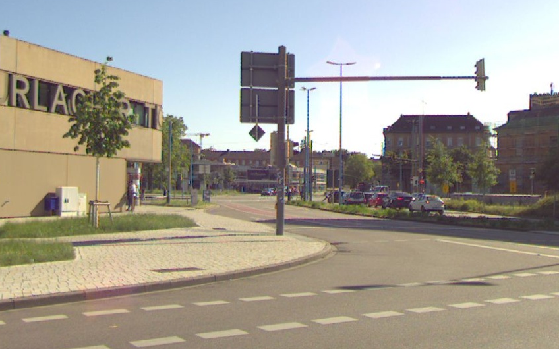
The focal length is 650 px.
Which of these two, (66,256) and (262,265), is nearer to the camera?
(262,265)

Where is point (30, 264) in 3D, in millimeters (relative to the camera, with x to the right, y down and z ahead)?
(-4516, 1561, 11615)

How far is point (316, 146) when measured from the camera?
78.5 metres

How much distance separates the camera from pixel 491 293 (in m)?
9.00

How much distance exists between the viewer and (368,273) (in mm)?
10840

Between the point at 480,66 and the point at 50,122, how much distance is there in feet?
62.7

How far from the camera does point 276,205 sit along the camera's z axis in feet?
72.2

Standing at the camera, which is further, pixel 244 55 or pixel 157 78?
pixel 157 78

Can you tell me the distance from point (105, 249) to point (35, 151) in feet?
53.2

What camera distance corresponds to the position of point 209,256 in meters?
12.8

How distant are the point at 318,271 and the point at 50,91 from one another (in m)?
22.5

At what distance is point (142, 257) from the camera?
12800 millimetres

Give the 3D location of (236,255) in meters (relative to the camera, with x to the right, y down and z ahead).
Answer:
(-0.86, 1.56, 13.02)

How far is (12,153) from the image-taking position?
27.8 metres

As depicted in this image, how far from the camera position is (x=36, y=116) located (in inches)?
1148

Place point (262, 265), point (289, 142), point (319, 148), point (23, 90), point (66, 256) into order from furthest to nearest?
point (319, 148) > point (23, 90) > point (289, 142) > point (66, 256) > point (262, 265)

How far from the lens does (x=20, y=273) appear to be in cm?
1014

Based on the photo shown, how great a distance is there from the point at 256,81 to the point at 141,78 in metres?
16.4

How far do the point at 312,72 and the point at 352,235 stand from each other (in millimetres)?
5870

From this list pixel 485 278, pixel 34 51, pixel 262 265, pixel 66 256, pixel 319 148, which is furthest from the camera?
pixel 319 148

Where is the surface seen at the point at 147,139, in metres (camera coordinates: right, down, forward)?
(-7.76, -1.93, 37.56)

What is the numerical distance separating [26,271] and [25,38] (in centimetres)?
2077

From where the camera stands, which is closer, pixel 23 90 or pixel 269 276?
pixel 269 276
